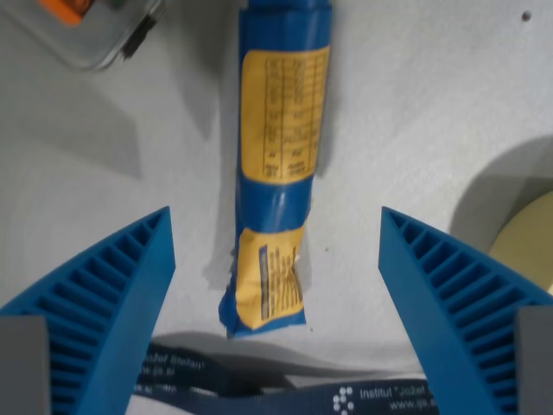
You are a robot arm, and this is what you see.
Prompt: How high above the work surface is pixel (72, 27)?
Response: roughly 0.023 metres

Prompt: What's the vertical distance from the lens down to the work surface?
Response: roughly 0.226 metres

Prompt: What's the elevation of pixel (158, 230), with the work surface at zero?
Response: roughly 0.101 metres

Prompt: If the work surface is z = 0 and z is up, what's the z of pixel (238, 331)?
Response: roughly 0.028 metres

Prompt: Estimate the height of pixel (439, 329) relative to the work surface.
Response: roughly 0.134 metres

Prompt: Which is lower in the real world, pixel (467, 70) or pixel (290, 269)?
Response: pixel (467, 70)

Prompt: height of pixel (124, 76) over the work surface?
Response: roughly 0.000 metres

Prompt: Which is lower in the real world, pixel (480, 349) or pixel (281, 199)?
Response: pixel (281, 199)

